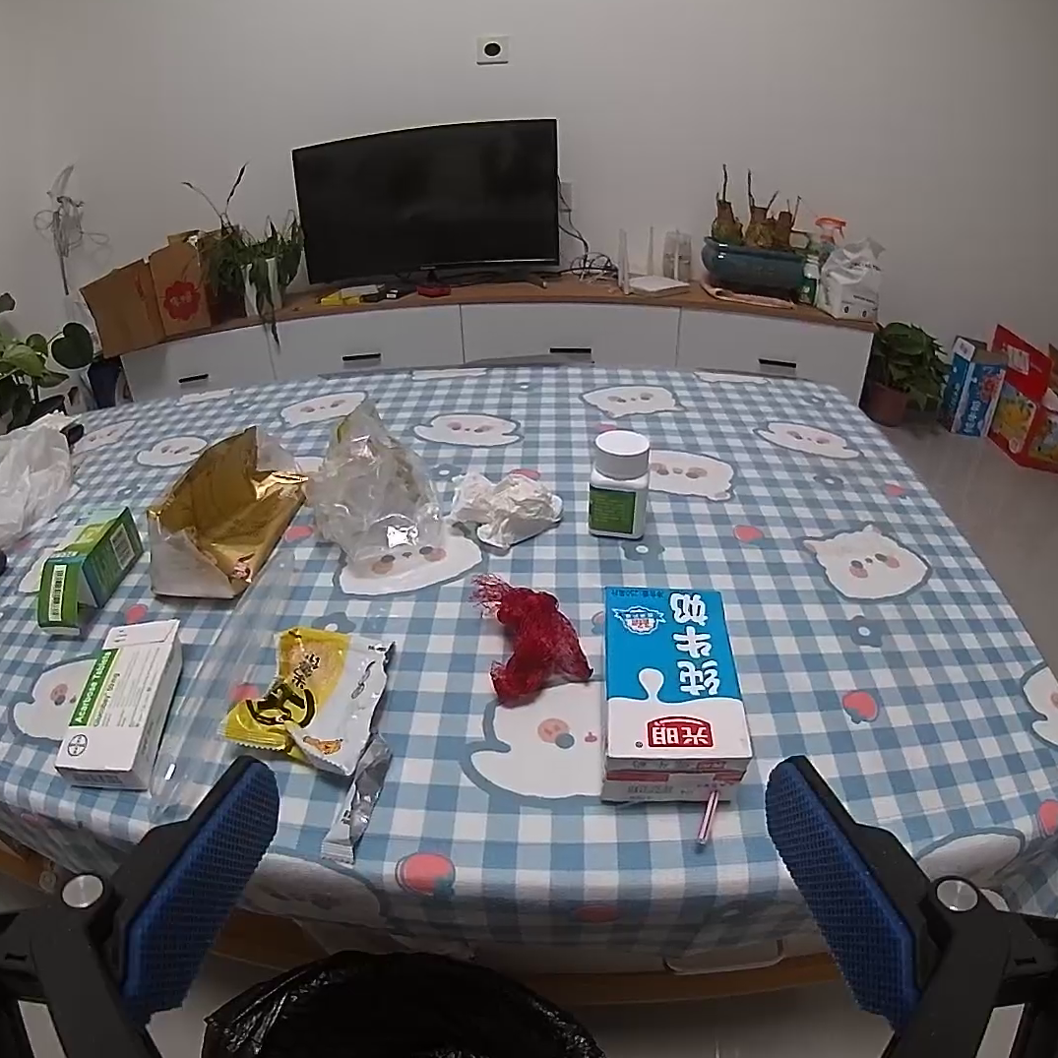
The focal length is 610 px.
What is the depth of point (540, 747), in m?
0.301
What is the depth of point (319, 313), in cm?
146.0
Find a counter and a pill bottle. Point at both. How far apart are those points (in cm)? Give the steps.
Counter: at (857, 586), depth: about 38.7 cm
Pill bottle: at (620, 487), depth: about 40.2 cm
Offset across the image: about 18.4 cm
Depth offset = 40.2 - 38.7 = 1.5 cm
Straight-line distance = sqrt(offset across the image^2 + depth offset^2) = sqrt(18.4^2 + 1.5^2) = 18.5 cm
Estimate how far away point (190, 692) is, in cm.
32.9
